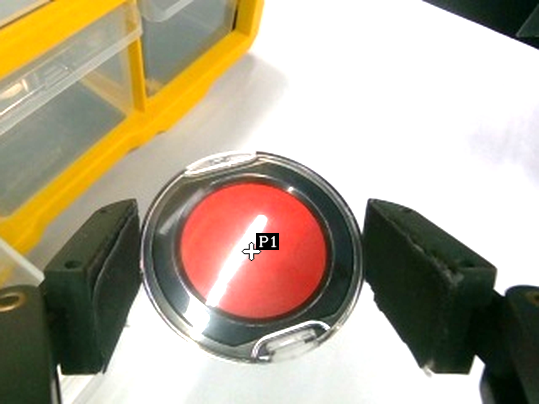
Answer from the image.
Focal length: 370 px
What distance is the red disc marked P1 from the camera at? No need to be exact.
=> About 0.09 m.
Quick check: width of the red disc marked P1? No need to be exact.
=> About 0.03 m.
